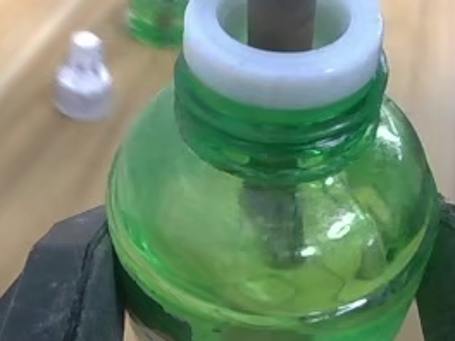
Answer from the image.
<question>Sweeping sideways from the photo's centre, which direction gets you to the edge without ever passing the small white cap at <81, 76>, left or right?
A. right
B. left</question>
<answer>A</answer>
<question>If you convert top-origin pixel y to y-up coordinates using y' = height - y, which has the larger y', the small white cap at <81, 76> or the green liquid bottle at <268, 257>?
A. the green liquid bottle
B. the small white cap</question>
<answer>B</answer>
<question>With view-space z negative in front of the camera, would the small white cap at <81, 76> or the green liquid bottle at <268, 257> have a z of smaller magnitude? Choose the green liquid bottle at <268, 257> or the small white cap at <81, 76>.
A. the small white cap
B. the green liquid bottle</question>
<answer>B</answer>
<question>To get the green liquid bottle at <268, 257> sliding away from the small white cap at <81, 76>, which side of it do I hit, right or left, camera view?
A. left
B. right</question>
<answer>A</answer>
<question>Lowering the maximum range of a depth filter until one of the small white cap at <81, 76> or the green liquid bottle at <268, 257> is dropped, which goes first?
A. the green liquid bottle
B. the small white cap</question>
<answer>B</answer>
